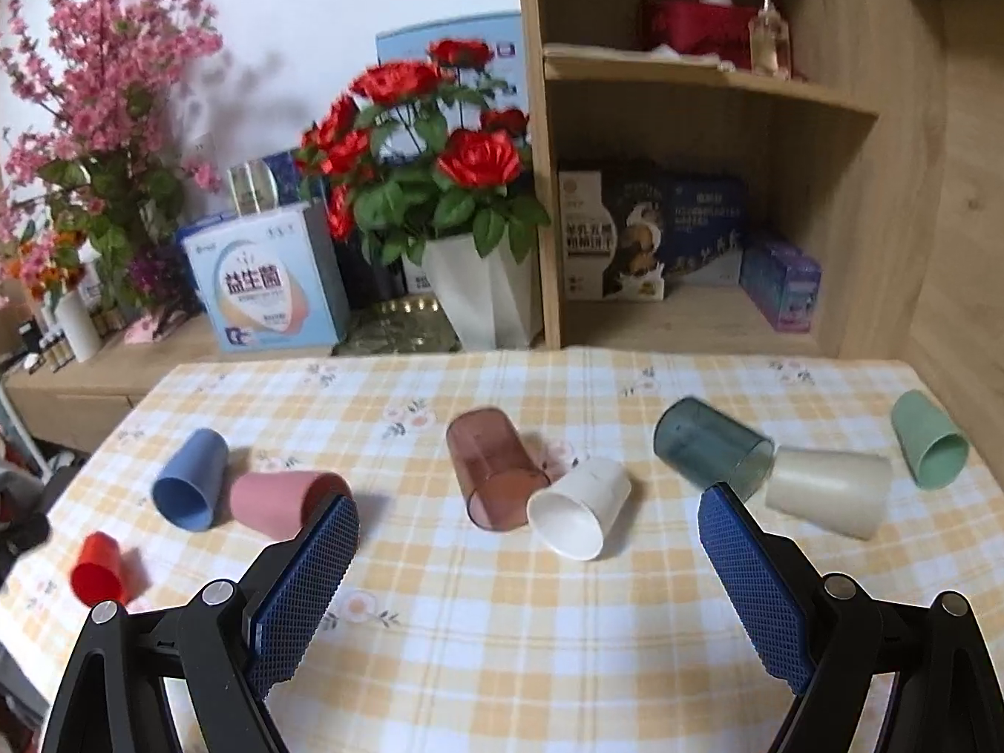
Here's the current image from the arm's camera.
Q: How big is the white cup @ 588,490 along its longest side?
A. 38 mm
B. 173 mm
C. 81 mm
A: C.
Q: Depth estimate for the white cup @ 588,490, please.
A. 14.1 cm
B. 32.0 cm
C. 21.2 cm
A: B.
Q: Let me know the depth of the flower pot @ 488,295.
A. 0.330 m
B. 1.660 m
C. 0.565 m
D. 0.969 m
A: C.
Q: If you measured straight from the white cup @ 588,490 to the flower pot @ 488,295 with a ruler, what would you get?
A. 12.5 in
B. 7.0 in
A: A.
